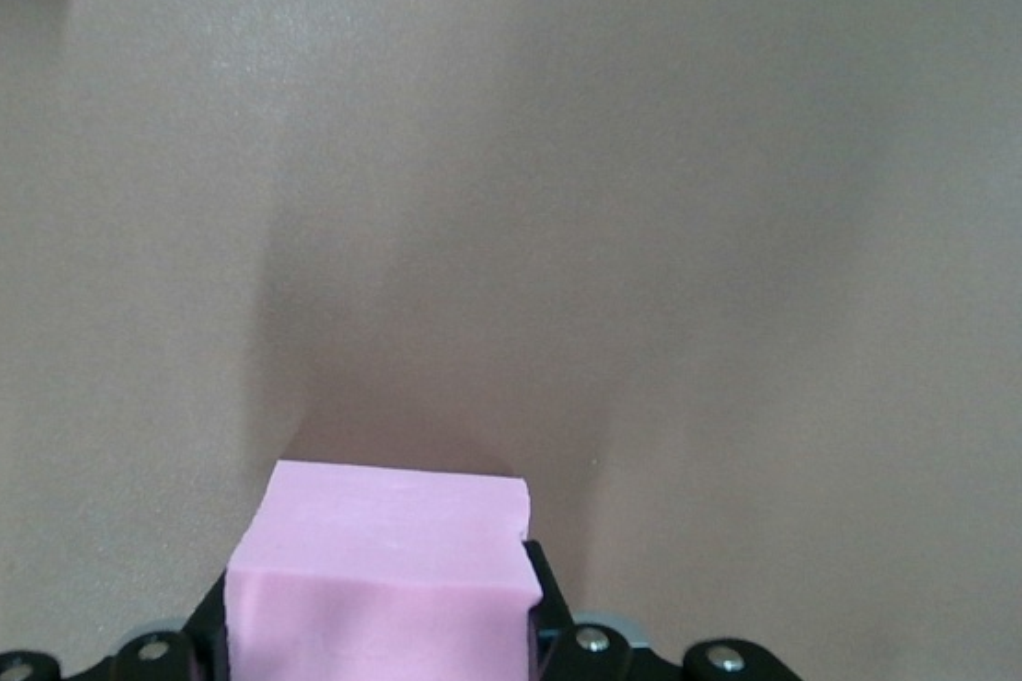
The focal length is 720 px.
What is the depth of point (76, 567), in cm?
17.6
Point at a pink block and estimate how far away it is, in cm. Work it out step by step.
Location: (382, 588)
Edges: (227, 606), (531, 606)
Apparent size = 531 - 227 = 304 px
Real size ≈ 5.3 cm
Depth = focal length × real size / apparent size = 720 × 5.3 / 304 = 12.6 cm
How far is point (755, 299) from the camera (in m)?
0.18
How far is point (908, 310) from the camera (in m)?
0.18
